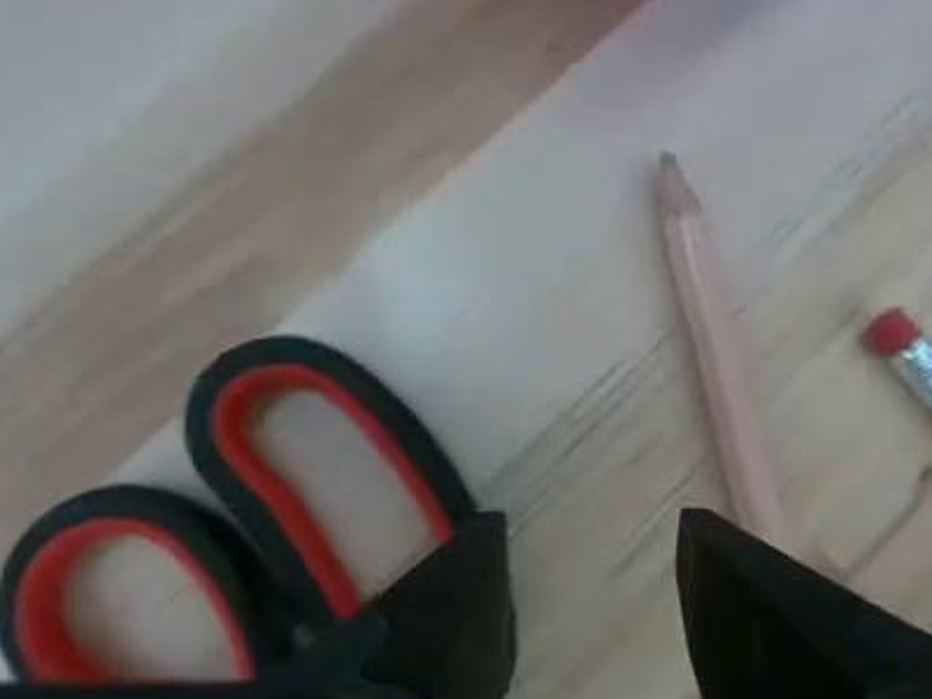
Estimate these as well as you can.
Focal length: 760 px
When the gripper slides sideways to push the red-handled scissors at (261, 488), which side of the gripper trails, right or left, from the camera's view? Right
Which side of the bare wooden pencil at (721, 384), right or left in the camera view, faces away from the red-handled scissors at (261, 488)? Right
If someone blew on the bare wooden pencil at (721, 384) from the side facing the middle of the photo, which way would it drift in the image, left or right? Right
